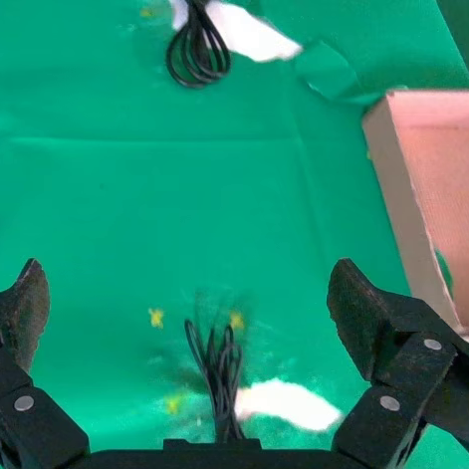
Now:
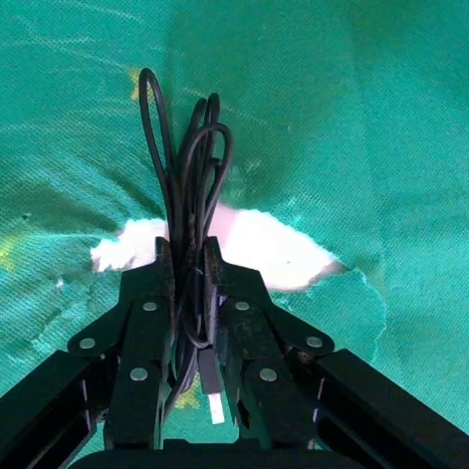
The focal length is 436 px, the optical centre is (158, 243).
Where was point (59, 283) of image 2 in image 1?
[198, 421]
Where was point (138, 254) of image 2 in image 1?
[238, 406]
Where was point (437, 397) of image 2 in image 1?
out of view
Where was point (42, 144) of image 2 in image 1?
[190, 349]
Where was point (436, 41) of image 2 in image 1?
hidden
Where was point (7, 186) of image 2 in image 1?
[174, 369]
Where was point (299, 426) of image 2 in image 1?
on the gripper
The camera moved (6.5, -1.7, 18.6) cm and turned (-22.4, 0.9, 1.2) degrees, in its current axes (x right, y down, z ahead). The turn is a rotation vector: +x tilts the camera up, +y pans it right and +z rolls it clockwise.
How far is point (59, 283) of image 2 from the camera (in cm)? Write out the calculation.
Match in image 1: (198, 421)
Lens distortion: small
Without the rotation = (198, 421) rotated by (22.4, -0.9, -1.2) degrees = (190, 241)
Parallax in x = 190 - 59 = 131 px
Pixels from centre = 190 - 158 = 32 px
Depth = (focal length * move right - pixels from centre * move ahead) / parallax = (436 * 6.5 - 32 * 18.6) / 131 = (2834 - 595.2) / 131 = 2238.8 / 131 = 17.1 cm
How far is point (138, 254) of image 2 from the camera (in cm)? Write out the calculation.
Match in image 1: (238, 406)
Lens distortion: small
Without the rotation = (238, 406) rotated by (22.4, -0.9, -1.2) degrees = (228, 227)
Parallax in x = 228 - 138 = 90 px
Pixels from centre = 228 - 158 = 70 px
Depth = (focal length * move right - pixels from centre * move ahead) / parallax = (436 * 6.5 - 70 * 18.6) / 90 = (2834 - 1302) / 90 = 1532 / 90 = 17.0 cm
